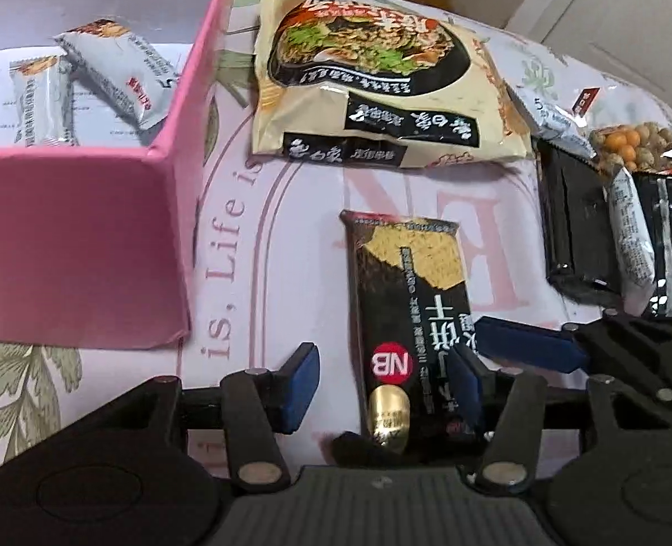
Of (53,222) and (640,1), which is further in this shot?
(640,1)

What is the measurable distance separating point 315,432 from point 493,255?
136 mm

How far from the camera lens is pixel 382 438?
15.1 centimetres

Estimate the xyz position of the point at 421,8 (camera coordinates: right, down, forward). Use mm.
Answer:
(82, -273, 362)

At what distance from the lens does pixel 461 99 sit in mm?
225

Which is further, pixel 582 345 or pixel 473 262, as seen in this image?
pixel 473 262

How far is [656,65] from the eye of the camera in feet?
3.54

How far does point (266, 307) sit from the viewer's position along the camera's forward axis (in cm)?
17.7

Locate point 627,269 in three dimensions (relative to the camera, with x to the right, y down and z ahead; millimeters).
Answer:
(178, -1, 211)

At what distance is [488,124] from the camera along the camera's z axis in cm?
22.1

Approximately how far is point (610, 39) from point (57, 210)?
159.0cm

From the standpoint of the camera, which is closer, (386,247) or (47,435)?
(47,435)

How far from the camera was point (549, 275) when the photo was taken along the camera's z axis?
21.4 cm

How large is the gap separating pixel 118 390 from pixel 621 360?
0.670ft

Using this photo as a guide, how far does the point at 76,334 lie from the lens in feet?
0.43

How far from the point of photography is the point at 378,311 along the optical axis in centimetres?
17.4

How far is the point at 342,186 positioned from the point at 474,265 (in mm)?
82
